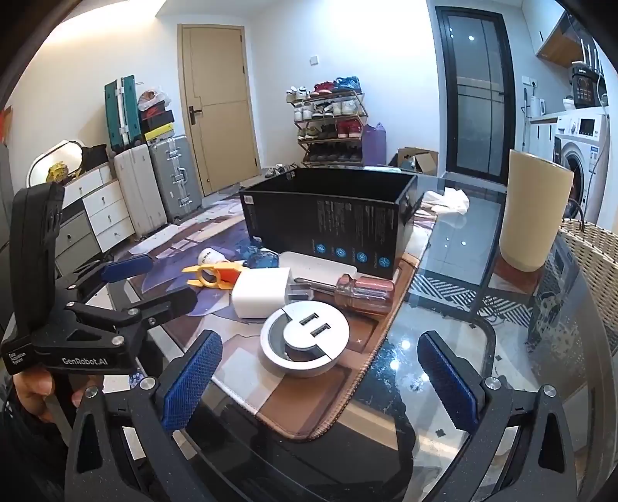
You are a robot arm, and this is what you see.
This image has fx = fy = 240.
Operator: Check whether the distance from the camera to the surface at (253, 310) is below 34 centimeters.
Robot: yep
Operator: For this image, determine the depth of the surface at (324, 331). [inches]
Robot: 5.9
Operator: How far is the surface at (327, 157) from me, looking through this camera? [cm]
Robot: 203.6
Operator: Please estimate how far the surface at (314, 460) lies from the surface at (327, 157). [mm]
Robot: 2244
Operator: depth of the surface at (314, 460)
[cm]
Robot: 9.9
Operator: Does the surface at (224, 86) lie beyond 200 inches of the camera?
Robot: nope
